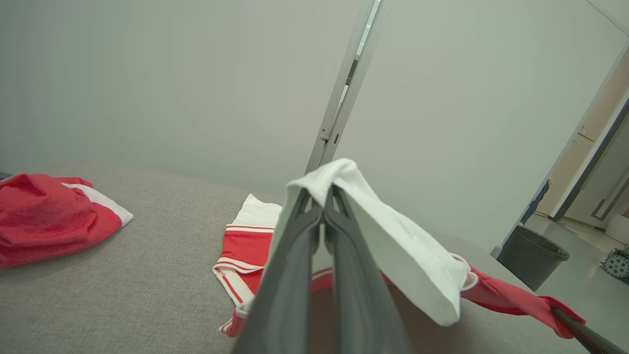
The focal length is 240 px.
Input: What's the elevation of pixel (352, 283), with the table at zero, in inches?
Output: About 8.1 inches.
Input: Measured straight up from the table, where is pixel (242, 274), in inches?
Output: About 0.0 inches.
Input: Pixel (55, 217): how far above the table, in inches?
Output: About 2.3 inches.
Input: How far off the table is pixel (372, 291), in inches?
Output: About 8.2 inches.
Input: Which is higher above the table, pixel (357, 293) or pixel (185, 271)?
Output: Pixel (357, 293).
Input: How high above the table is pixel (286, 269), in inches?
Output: About 8.0 inches.
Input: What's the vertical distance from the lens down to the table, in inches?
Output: About 9.9 inches.
